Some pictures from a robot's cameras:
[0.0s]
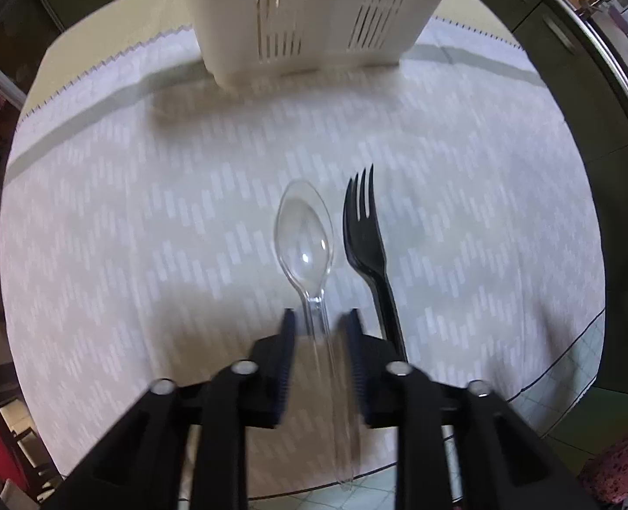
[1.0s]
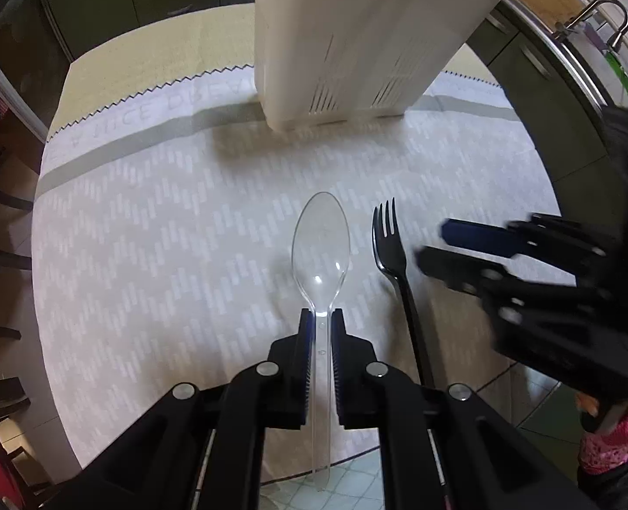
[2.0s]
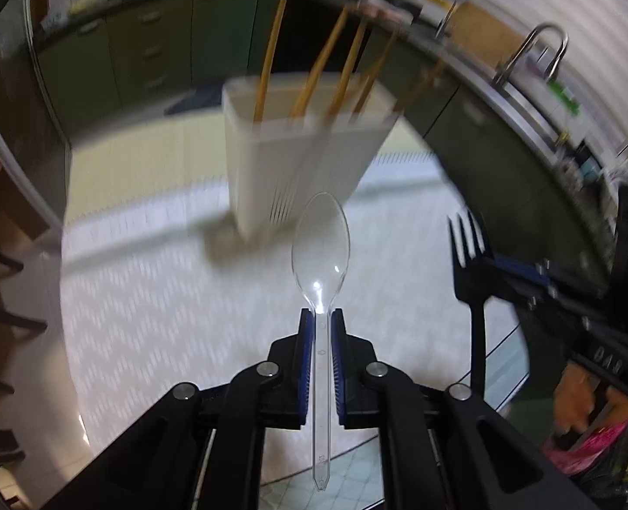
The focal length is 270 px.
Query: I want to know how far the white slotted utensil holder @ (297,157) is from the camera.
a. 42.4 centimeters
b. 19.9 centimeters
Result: b. 19.9 centimeters
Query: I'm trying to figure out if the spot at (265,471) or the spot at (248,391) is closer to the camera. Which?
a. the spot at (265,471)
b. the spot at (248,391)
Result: b. the spot at (248,391)
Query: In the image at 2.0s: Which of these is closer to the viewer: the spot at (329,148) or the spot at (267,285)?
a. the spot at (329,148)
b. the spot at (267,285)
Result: a. the spot at (329,148)
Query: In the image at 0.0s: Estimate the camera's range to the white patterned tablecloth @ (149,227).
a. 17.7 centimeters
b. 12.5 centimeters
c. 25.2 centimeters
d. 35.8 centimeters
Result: b. 12.5 centimeters
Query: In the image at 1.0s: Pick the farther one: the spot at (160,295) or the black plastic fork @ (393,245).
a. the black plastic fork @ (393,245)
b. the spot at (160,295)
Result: a. the black plastic fork @ (393,245)
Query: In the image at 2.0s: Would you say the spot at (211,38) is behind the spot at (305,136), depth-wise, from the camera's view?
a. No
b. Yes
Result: b. Yes
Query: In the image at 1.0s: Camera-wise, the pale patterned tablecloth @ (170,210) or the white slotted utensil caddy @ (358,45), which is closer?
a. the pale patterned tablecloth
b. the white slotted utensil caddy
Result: b. the white slotted utensil caddy
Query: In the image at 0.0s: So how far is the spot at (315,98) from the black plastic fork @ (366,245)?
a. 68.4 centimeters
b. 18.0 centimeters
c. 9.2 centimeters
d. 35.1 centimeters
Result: c. 9.2 centimeters
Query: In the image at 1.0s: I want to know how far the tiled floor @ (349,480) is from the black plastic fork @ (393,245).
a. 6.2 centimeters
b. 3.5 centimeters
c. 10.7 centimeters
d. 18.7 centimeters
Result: d. 18.7 centimeters
